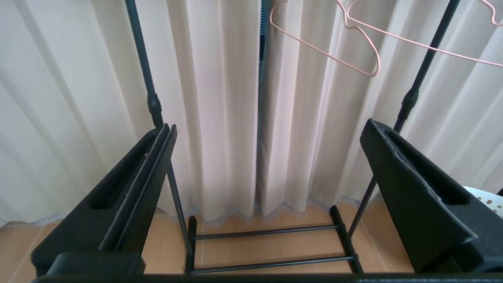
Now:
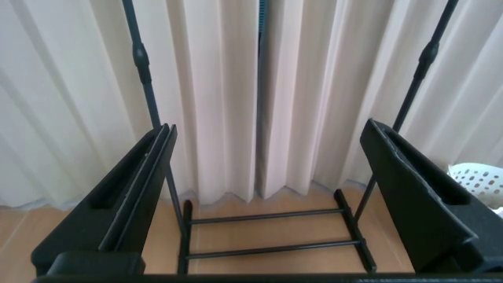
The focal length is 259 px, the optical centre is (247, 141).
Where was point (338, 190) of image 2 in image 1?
[333, 206]
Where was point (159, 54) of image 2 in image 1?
[169, 92]
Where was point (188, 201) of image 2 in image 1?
[192, 217]
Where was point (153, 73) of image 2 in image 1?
[163, 108]
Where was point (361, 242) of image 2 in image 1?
[354, 258]
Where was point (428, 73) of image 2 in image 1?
[415, 105]
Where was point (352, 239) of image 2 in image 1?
[346, 255]
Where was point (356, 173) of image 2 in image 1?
[351, 190]
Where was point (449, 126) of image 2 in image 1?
[437, 150]
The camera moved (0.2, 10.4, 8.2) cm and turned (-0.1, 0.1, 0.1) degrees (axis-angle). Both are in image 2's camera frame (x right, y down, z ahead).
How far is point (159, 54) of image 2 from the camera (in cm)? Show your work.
Same point in image 1: (169, 92)
Lens distortion: small
With the camera's turn undone = (169, 92) rotated by (0.1, -0.1, -0.1) degrees = (168, 92)
Parallax in y = 92 - 54 = 38 px
Pixels from centre = 92 - 141 = -49 px
Depth = (focal length * move down - pixels from centre * move ahead) / parallax = (259 * 10.4 - (-49) * 8.2) / 38 = (2693.6 - (-401.8)) / 38 = 3095.4 / 38 = 81.5 cm
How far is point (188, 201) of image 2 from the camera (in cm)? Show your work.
Same point in image 1: (192, 217)
Lens distortion: small
With the camera's turn undone = (192, 217) rotated by (0.1, -0.1, -0.1) degrees = (192, 217)
Parallax in y = 217 - 201 = 16 px
Pixels from centre = 217 - 141 = 76 px
Depth = (focal length * move down - pixels from centre * move ahead) / parallax = (259 * 10.4 - 76 * 8.2) / 16 = (2693.6 - 623.2) / 16 = 2070.4 / 16 = 129.4 cm
